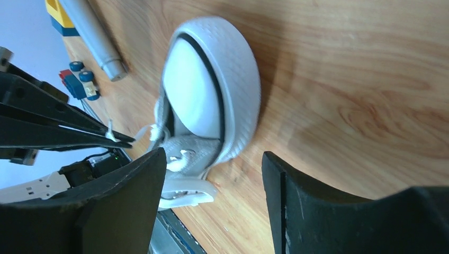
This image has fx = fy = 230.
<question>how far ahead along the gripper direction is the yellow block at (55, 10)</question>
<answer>31.4 cm.</answer>
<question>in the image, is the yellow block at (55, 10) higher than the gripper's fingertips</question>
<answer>Yep.</answer>
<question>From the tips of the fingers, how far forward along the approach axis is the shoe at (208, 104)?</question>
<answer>0.9 cm.</answer>
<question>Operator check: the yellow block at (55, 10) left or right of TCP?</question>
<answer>Left.</answer>
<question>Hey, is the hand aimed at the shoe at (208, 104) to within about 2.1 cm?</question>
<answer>Nope.</answer>
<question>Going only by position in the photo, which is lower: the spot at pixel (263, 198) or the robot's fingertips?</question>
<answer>The spot at pixel (263, 198).</answer>
